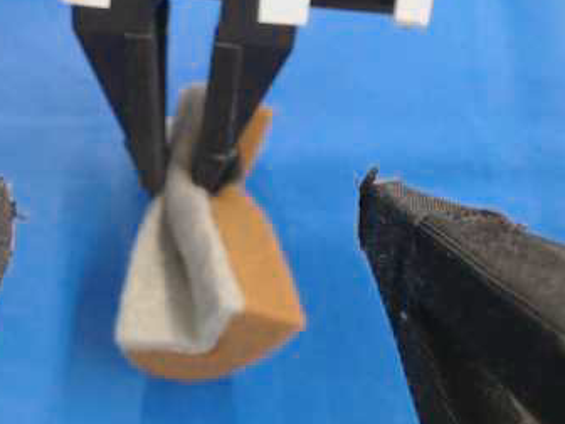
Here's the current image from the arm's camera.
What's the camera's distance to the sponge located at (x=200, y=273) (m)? 0.301
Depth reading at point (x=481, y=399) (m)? 0.137
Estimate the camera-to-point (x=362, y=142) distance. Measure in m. 0.406
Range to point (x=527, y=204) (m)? 0.394
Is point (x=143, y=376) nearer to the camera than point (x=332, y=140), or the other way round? point (x=143, y=376)
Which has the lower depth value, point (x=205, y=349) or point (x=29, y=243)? point (x=205, y=349)
